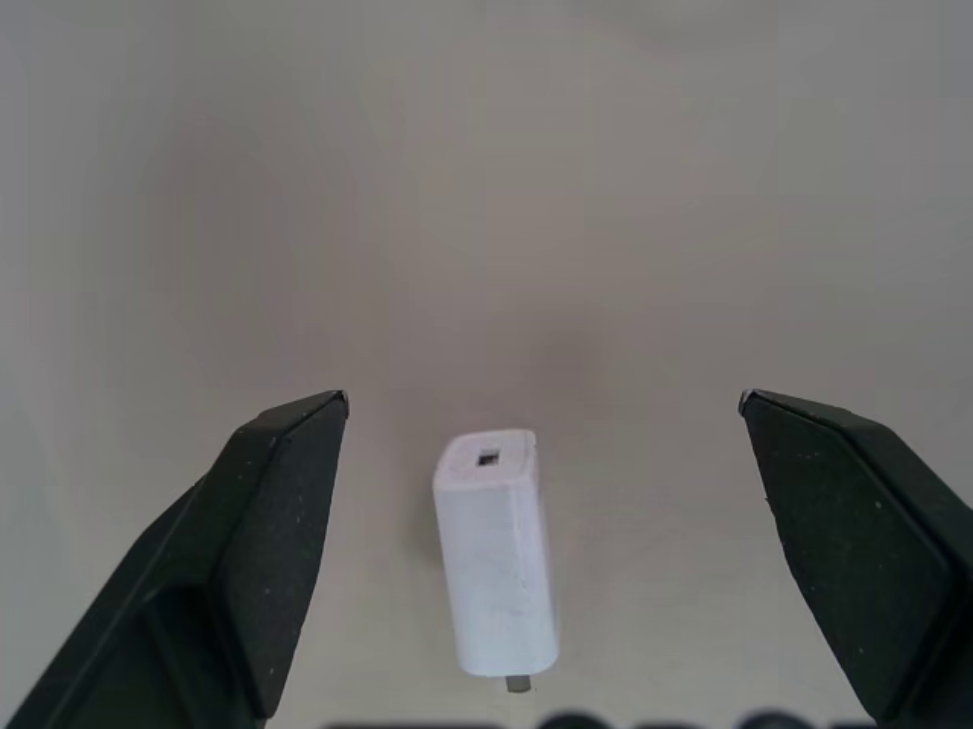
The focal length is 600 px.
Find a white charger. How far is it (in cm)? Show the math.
Pixel: (494, 555)
Edge pixels: (480, 432), (507, 678)
Apparent span = √((507 − 480)² + (678 − 432)²) = 247 px
Actual span ≈ 6.0 cm
Distance = focal length × actual span ÷ apparent span = 600 × 6.0 ÷ 247 = 14.6 cm
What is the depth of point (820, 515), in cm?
7.9
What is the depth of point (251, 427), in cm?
7.8
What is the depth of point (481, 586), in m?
0.144
